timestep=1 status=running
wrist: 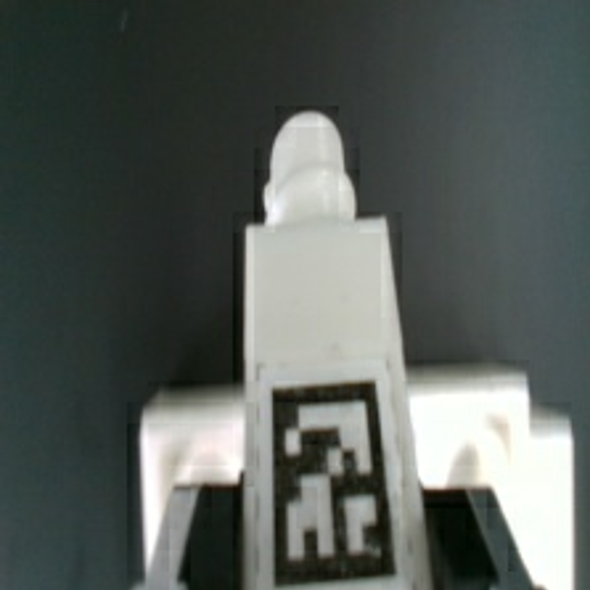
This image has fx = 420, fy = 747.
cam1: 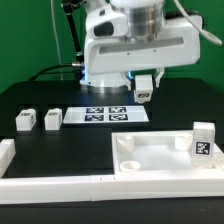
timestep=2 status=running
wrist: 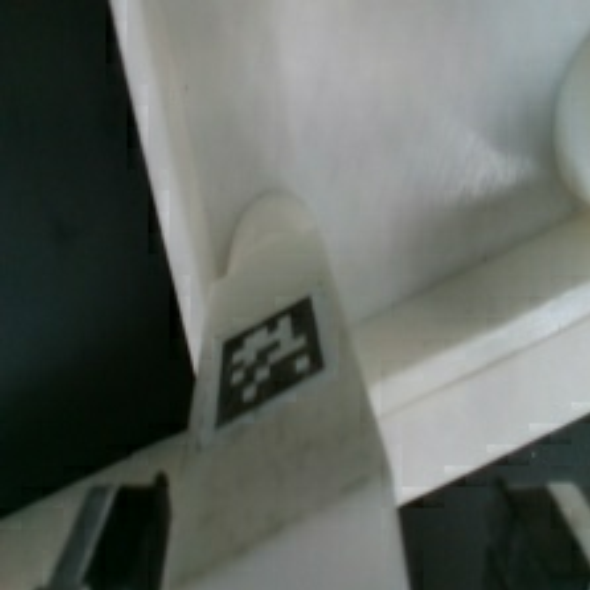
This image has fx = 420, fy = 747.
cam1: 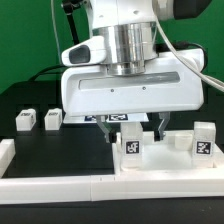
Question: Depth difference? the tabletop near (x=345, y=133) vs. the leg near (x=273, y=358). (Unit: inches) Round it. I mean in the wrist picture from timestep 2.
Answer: 2 inches

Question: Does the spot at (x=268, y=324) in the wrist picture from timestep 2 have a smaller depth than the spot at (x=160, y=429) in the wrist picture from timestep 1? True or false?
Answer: True

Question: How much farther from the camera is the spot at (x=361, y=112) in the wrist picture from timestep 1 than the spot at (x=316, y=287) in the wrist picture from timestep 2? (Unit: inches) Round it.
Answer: 4 inches

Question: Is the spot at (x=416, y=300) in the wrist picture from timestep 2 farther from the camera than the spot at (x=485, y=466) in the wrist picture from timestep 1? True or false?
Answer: False

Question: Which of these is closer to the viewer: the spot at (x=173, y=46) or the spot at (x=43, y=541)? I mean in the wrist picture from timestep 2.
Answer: The spot at (x=173, y=46)

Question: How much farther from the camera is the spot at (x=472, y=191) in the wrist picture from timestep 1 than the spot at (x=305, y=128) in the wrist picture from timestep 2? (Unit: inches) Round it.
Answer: 3 inches

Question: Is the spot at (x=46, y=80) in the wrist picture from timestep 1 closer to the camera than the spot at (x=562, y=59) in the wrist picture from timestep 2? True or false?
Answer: False

